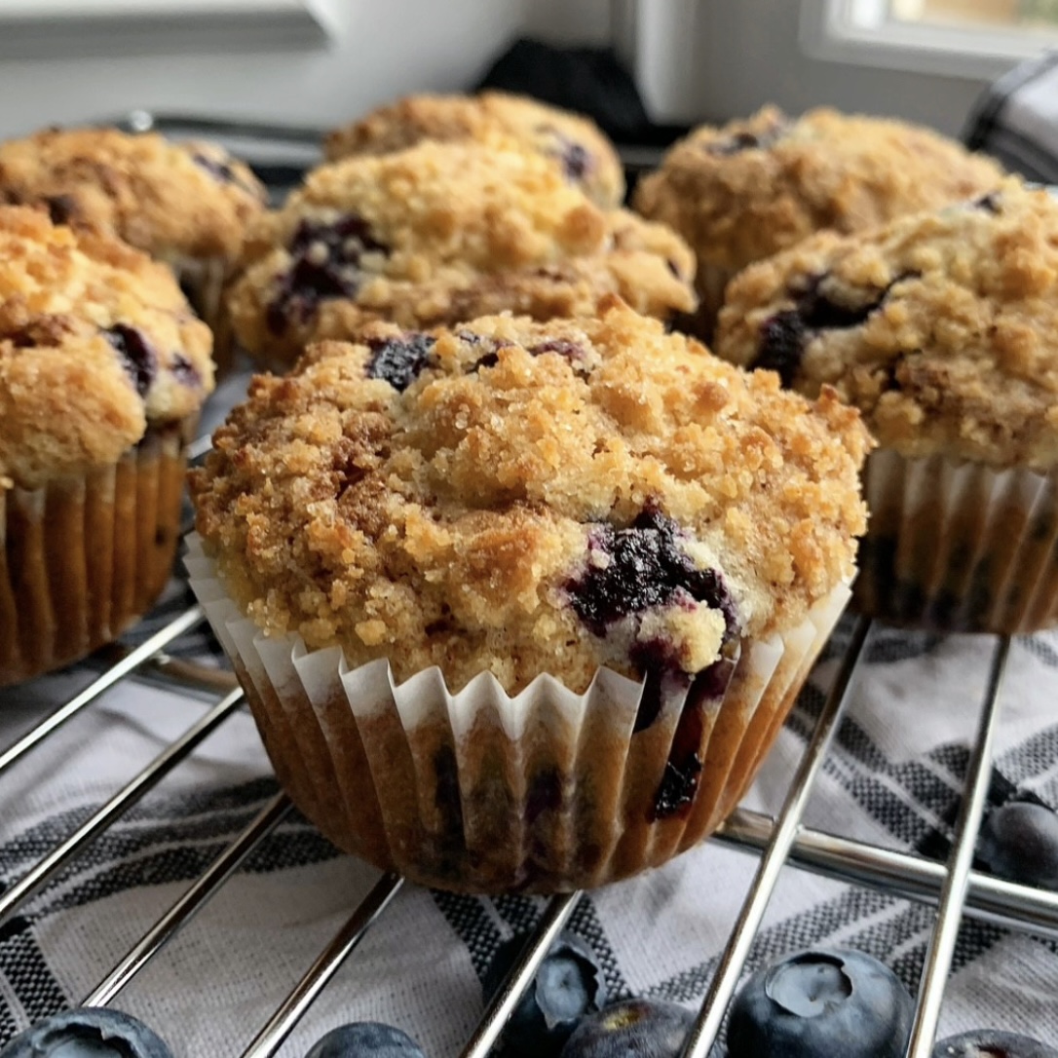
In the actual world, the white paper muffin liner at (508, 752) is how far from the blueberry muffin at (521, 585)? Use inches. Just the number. 0.8
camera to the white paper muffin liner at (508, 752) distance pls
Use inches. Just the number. 7.8
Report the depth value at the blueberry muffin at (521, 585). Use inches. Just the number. 7.5
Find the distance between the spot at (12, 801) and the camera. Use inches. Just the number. 8.9
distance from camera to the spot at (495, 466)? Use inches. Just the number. 7.9
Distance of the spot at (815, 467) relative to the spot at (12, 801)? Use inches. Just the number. 4.1
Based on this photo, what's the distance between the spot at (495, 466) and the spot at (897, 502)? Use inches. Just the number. 2.6
